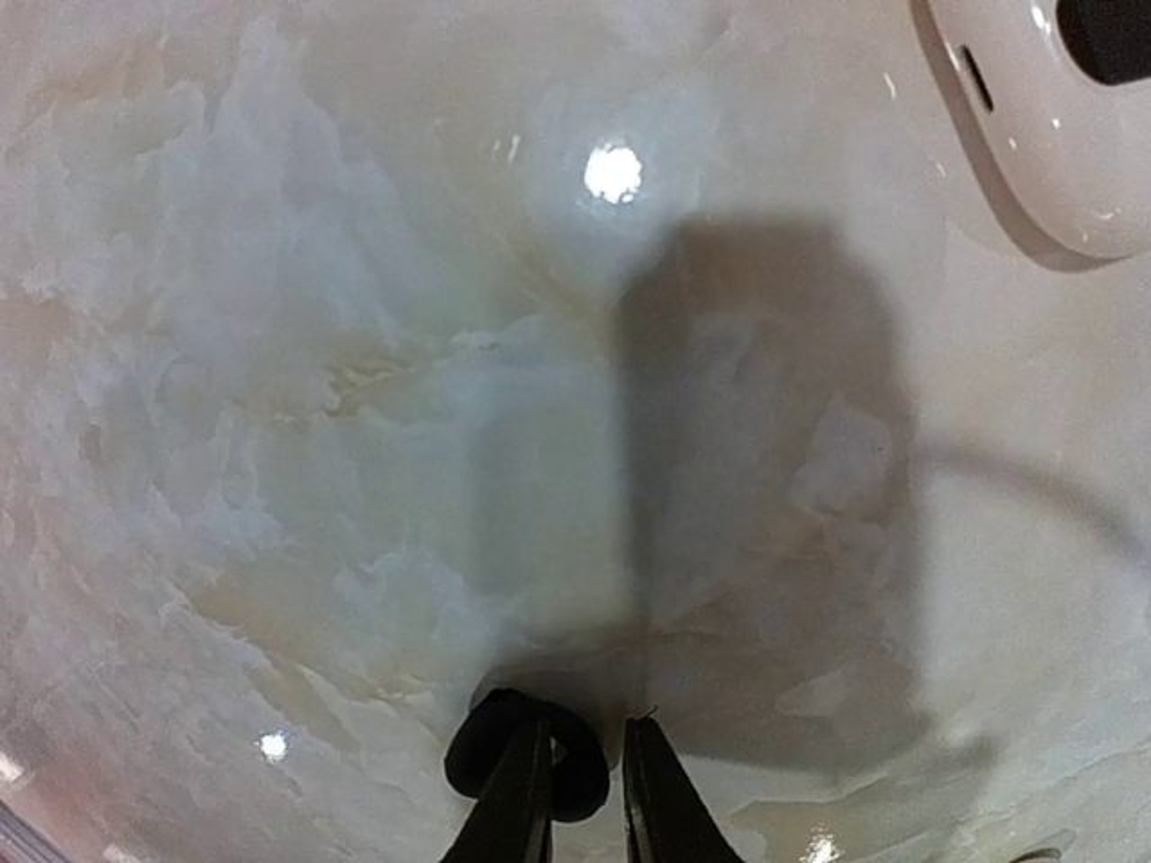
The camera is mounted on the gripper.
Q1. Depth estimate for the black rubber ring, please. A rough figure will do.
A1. Approximately 93 millimeters.

